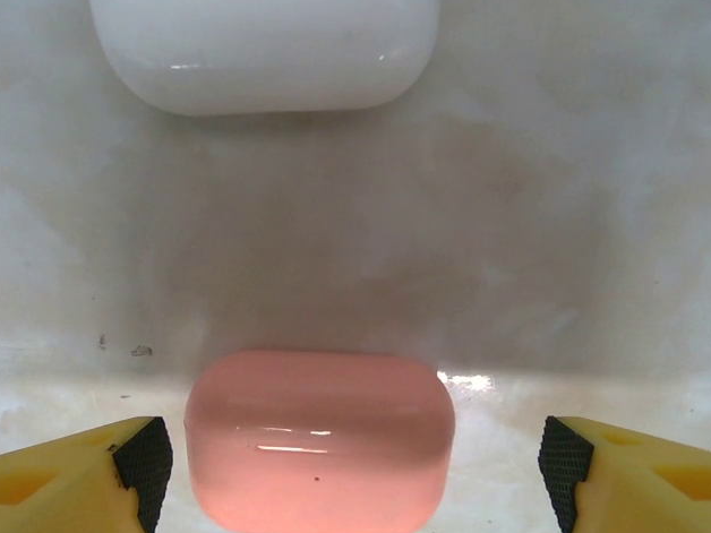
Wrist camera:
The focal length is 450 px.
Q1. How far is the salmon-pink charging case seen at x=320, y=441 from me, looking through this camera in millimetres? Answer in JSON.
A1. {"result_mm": 86}

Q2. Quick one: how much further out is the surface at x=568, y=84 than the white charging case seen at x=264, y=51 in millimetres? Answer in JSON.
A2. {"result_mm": 20}

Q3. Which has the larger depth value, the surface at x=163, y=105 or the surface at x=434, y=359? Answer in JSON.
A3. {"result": "surface at x=434, y=359"}

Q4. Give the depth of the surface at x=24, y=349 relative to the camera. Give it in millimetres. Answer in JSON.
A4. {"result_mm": 107}

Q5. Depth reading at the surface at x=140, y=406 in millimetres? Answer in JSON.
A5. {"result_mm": 112}

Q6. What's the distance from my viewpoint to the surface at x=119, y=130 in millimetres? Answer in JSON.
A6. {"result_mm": 94}

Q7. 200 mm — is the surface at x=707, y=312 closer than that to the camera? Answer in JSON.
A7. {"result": true}

